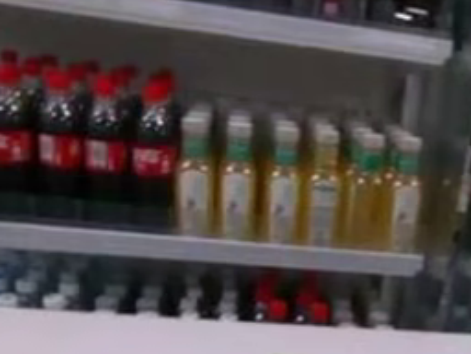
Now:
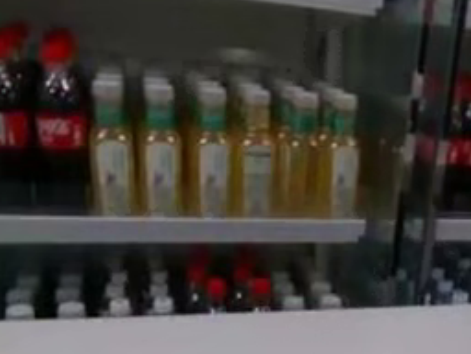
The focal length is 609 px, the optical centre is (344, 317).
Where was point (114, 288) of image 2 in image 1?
[188, 301]
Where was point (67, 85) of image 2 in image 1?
[161, 120]
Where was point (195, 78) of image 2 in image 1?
[275, 118]
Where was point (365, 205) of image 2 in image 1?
[423, 242]
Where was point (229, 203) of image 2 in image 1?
[295, 232]
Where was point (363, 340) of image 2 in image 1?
[364, 353]
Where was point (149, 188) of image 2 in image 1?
[225, 214]
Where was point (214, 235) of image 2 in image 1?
[279, 259]
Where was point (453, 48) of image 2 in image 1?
out of view
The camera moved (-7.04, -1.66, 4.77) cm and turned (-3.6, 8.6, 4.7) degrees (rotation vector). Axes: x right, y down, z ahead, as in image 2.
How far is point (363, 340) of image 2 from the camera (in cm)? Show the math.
Match in image 1: (364, 353)
Lens distortion: small
Corrected for the turn = (364, 353) rotated by (3.6, -8.6, -4.7) degrees = (274, 317)
Shift in x = 274 - 363 = -89 px
Pixels from centre = 274 - 344 = -70 px
Depth = (focal length × move right - pixels from centre × move ahead) / shift = (609 × (-7.04) - (-70) × 4.77) / (-89) = (-4287.36 - (-333.9)) / (-89) = -3953.46 / (-89) = 44.4 cm
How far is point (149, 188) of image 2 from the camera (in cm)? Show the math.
Match in image 1: (225, 214)
Lens distortion: small
Corrected for the turn = (225, 214) rotated by (3.6, -8.6, -4.7) degrees = (114, 183)
Shift in x = 114 - 149 = -35 px
Pixels from centre = 114 - 344 = -230 px
Depth = (focal length × move right - pixels from centre × move ahead) / shift = (609 × (-7.04) - (-230) × 4.77) / (-35) = (-4287.36 - (-1097.1)) / (-35) = -3190.26 / (-35) = 91.2 cm
